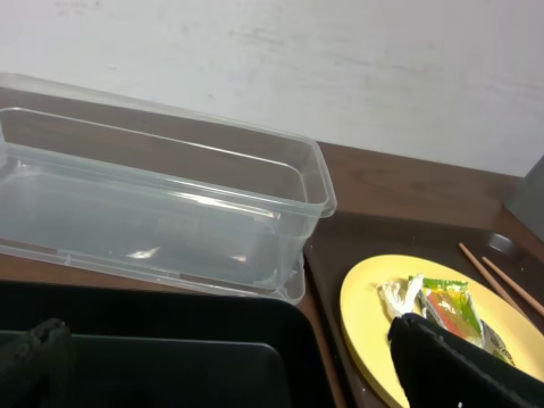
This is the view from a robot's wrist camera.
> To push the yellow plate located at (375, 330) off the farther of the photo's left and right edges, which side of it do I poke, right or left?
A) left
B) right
B
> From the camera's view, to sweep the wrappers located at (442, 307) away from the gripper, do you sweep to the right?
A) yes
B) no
A
